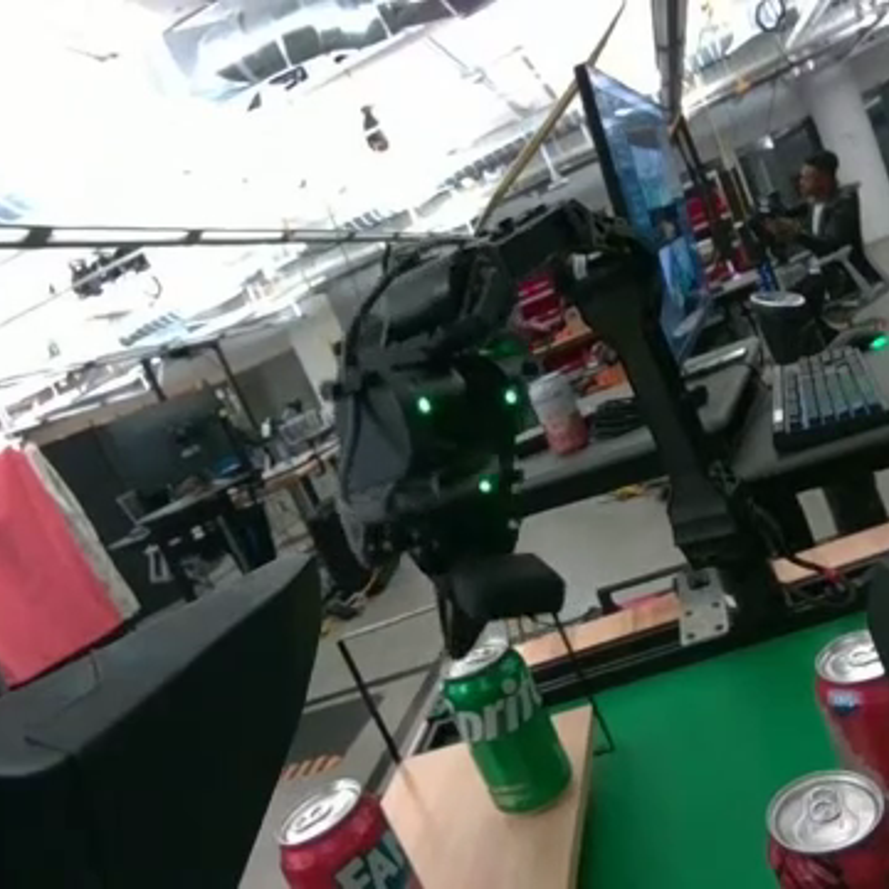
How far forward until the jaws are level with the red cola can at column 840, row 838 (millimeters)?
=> 177 mm from the fingertips.
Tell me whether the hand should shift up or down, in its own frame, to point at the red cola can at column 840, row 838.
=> Move the gripper down.
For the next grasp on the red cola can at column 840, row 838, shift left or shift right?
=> From what I can see, right.
